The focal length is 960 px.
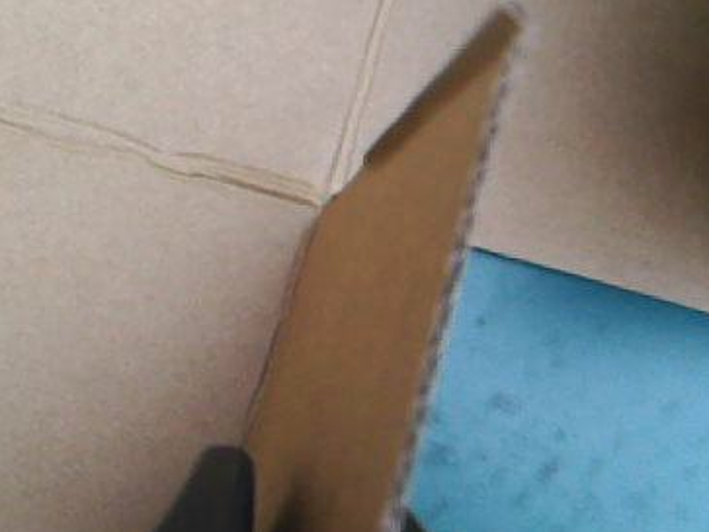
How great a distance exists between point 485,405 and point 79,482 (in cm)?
7.0

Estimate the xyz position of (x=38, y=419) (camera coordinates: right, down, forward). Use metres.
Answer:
(-0.053, 0.026, 0.160)

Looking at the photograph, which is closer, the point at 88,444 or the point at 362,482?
the point at 362,482

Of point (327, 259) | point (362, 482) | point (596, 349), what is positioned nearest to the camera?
point (362, 482)

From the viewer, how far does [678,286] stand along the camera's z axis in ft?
0.56

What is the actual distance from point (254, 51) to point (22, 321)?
6.3cm

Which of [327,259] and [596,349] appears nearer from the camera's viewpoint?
[327,259]

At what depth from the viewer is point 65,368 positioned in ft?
0.53

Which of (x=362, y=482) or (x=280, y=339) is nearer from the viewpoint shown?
(x=362, y=482)

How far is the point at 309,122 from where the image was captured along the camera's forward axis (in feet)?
0.56

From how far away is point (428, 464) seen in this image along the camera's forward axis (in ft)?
0.54

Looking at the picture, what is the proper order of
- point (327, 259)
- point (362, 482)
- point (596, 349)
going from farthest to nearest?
1. point (596, 349)
2. point (327, 259)
3. point (362, 482)

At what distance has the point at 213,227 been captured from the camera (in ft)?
0.55

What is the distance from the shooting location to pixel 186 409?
162 millimetres

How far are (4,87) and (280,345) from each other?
0.07 m

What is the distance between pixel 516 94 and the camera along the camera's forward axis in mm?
174

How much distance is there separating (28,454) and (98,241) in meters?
0.04

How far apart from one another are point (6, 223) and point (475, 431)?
0.09m

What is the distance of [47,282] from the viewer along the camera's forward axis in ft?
0.54

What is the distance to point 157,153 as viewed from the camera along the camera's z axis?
16.8cm

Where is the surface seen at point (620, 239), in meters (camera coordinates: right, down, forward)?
(0.046, -0.005, 0.172)

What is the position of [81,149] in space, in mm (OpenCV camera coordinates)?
(-48, -21, 167)

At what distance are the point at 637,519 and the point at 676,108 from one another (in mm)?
71
